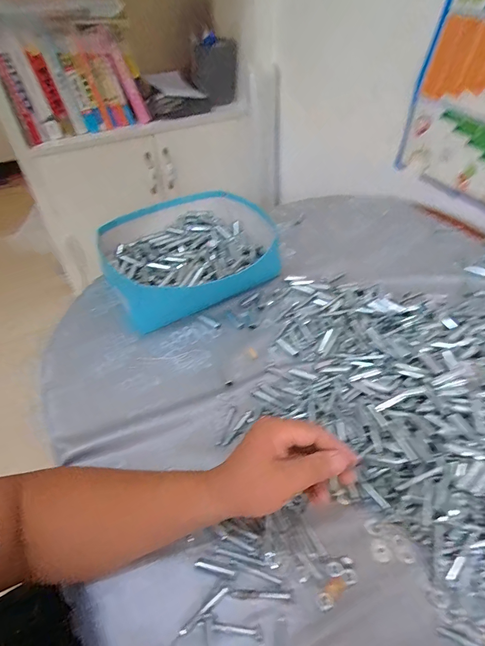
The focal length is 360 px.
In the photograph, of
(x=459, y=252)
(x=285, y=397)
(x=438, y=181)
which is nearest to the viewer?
(x=285, y=397)

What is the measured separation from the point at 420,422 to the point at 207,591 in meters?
0.298

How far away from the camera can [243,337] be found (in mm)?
570

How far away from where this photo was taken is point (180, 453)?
44.0 cm

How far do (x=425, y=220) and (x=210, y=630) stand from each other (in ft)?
2.645

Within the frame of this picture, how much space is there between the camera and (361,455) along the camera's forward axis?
1.375 feet

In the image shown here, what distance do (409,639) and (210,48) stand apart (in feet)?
4.895

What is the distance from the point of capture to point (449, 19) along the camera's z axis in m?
0.678

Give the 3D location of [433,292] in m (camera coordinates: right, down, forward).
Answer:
(0.331, -0.053, 0.623)

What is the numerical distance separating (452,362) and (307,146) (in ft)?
3.330

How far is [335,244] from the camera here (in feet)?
2.407

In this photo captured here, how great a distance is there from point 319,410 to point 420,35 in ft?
3.708

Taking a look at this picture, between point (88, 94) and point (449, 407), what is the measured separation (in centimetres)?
119.2

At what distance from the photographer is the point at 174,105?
121.2cm

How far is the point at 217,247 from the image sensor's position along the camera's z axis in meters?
0.656

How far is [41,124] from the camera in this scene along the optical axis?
100.6 cm

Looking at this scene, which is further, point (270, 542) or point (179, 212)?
point (179, 212)

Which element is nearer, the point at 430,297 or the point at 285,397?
the point at 285,397

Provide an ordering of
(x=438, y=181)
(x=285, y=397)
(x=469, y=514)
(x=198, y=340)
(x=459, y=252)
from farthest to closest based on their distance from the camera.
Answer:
(x=438, y=181) → (x=459, y=252) → (x=198, y=340) → (x=285, y=397) → (x=469, y=514)

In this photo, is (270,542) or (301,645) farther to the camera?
(270,542)

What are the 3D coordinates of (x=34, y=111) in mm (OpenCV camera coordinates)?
(-582, -592, 1004)

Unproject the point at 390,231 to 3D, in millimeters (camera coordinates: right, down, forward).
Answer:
(313, -194, 757)

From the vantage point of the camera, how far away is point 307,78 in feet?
3.800
